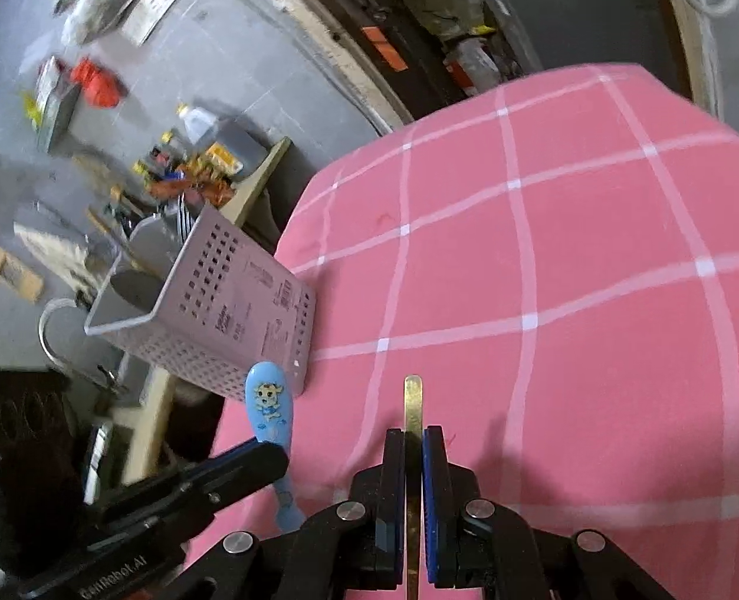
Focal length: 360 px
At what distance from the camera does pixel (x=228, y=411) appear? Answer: Approx. 0.337 m
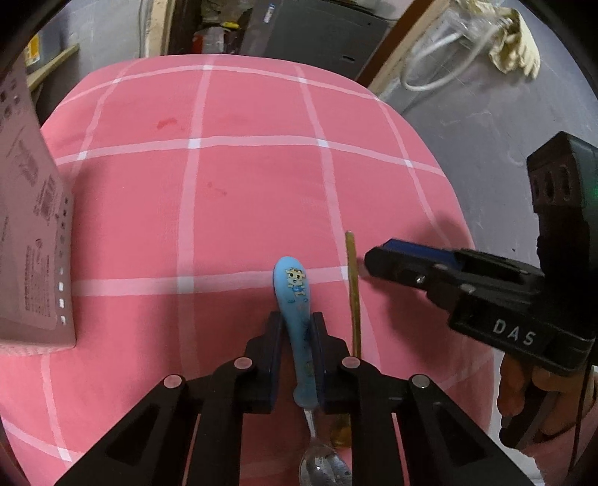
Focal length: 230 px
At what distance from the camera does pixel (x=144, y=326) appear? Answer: Approx. 0.100 m
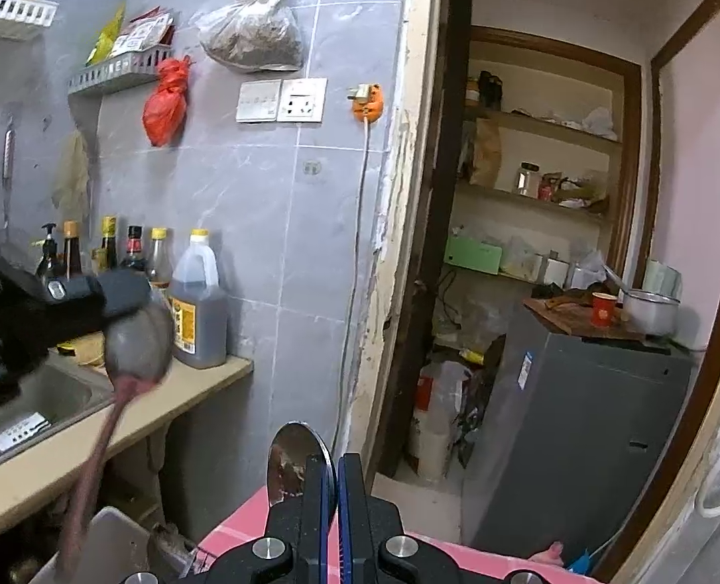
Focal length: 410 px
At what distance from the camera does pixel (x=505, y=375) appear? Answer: Approx. 1.305 m
